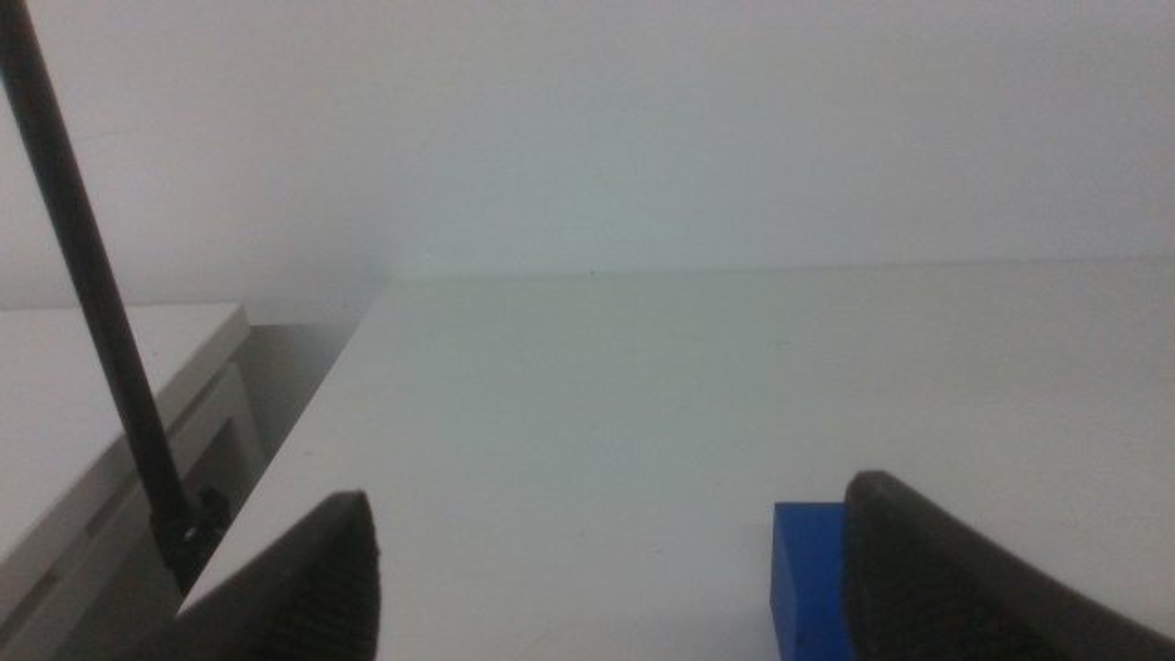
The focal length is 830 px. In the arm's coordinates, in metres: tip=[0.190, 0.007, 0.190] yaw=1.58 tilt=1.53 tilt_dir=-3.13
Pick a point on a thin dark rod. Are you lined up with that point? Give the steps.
Thin dark rod: pixel (22, 63)
Going straight down, the gripper lands: below the picture
Offset right in the picture: about -0.251 m
Offset up in the picture: about 0.291 m
Picture right, in the arm's axes = (cos(yaw), sin(yaw)) = (cos(1.58), sin(1.58)) = (-0.009, 1.000)
Picture up, in the arm's axes = (-sin(yaw), cos(yaw)) = (-1.000, -0.009)
Move = offset right * picture right + offset up * picture up = -0.251 * (-0.009, 1.000) + 0.291 * (-1.000, -0.009) = (-0.289, -0.254) m
New position = tip + move = (0.190, 0.007) + (-0.289, -0.254) = (-0.099, -0.247) m
Length of the move = sqrt((-0.289)^2 + (-0.254)^2) = 0.385 m
Lined up (within 0.02 m)? 0.385 >= 0.02, so no
